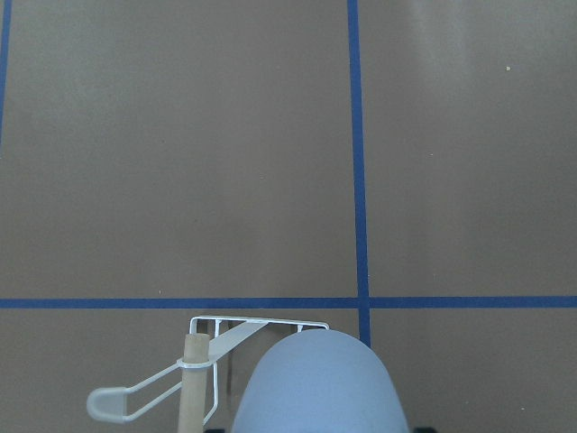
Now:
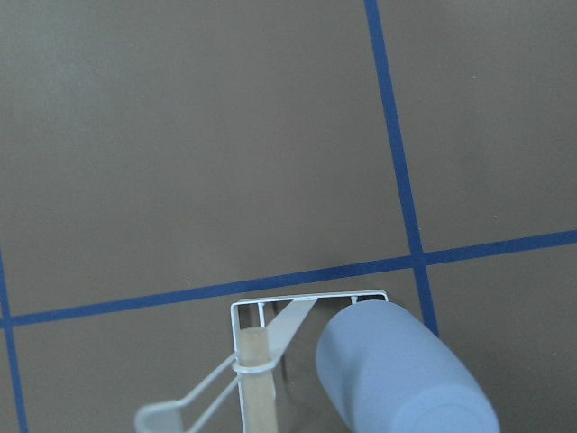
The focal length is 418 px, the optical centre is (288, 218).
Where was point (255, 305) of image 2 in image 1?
[213, 321]
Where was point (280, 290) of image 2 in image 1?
[238, 311]
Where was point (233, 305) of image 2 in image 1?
[193, 318]
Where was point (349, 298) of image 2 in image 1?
[296, 326]
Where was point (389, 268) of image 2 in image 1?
[337, 306]
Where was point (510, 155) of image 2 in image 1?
[452, 224]
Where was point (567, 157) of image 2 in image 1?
[499, 233]
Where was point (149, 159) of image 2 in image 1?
[144, 178]
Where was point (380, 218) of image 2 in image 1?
[335, 261]
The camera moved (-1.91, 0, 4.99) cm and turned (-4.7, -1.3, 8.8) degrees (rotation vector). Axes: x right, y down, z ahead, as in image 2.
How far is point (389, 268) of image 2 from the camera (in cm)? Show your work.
In image 1: (337, 306)
Lens distortion: small
With the camera's turn undone = (337, 306) rotated by (4.7, 1.3, -8.8) degrees = (356, 262)
Shift in x = 356 - 389 = -33 px
Pixels from centre = 356 - 288 = 68 px
Depth = (focal length · move right - pixels from centre · move ahead) / shift = (418 · (-1.91) - 68 · 4.99) / (-33) = (-798.38 - 339.32) / (-33) = -1137.7 / (-33) = 34.5 cm
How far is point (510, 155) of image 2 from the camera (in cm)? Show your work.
In image 1: (452, 224)
Lens distortion: small
With the camera's turn undone = (452, 224) rotated by (4.7, 1.3, -8.8) degrees = (460, 163)
Shift in x = 460 - 510 = -50 px
Pixels from centre = 460 - 288 = 172 px
Depth = (focal length · move right - pixels from centre · move ahead) / shift = (418 · (-1.91) - 172 · 4.99) / (-50) = (-798.38 - 858.28) / (-50) = -1656.66 / (-50) = 33.1 cm
